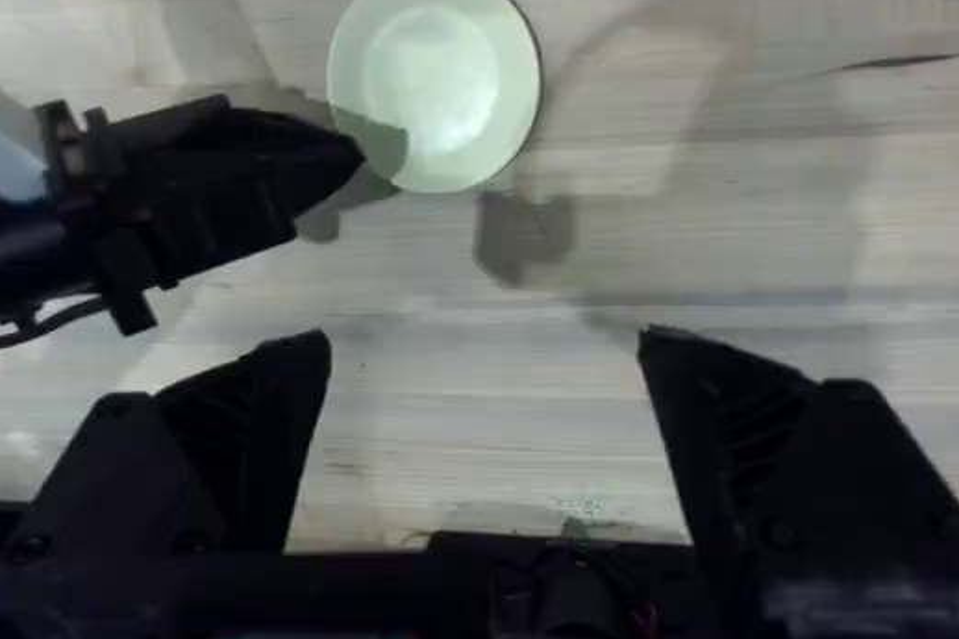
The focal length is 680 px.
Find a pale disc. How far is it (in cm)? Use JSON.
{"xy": [434, 82], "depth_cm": 35.8}
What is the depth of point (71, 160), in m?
0.246
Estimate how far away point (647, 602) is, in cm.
41.5
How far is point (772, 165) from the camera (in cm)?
34.5
